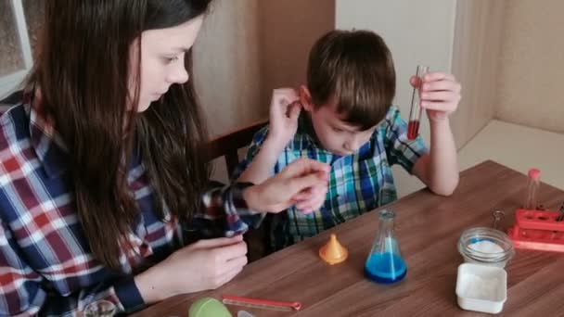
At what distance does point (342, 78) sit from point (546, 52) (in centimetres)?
104

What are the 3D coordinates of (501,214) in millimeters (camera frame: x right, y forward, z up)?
(402, 1143, -103)

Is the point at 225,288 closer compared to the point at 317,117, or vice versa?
the point at 225,288

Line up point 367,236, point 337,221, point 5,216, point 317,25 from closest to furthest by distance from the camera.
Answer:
point 5,216 < point 367,236 < point 337,221 < point 317,25

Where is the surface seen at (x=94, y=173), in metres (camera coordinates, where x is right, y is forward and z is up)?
(-0.29, 0.95, -0.02)

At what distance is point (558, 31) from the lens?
6.25ft

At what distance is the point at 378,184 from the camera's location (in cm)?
139

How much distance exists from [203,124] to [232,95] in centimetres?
114

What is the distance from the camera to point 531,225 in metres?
1.08

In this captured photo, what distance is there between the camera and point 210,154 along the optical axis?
1.28m

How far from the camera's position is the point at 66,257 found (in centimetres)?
100

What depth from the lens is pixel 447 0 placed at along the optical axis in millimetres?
1568

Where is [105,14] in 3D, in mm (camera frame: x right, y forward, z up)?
(-233, 820, 190)

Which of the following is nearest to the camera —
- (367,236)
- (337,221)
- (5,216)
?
(5,216)

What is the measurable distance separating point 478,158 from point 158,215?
1.13 m

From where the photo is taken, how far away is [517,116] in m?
2.11

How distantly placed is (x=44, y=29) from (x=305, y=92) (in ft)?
1.84

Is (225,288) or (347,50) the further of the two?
(347,50)

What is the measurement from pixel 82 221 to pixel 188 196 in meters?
0.22

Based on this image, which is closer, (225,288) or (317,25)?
(225,288)

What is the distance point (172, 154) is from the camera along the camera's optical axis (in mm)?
1142

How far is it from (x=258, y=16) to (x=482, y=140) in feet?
2.97

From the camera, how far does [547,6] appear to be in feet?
6.24
